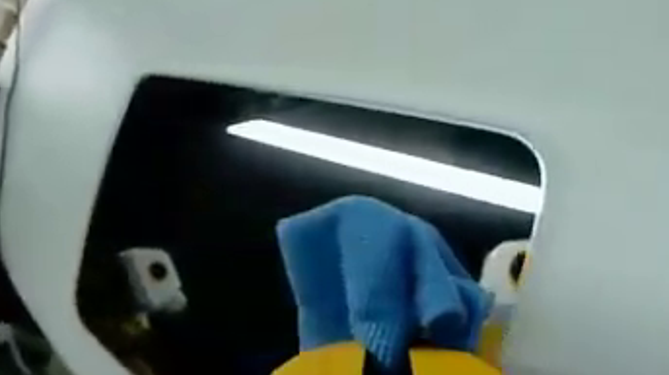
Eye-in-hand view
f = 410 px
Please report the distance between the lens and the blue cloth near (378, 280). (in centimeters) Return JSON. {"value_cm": 10.6}
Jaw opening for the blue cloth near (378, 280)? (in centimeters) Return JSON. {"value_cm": 4.9}
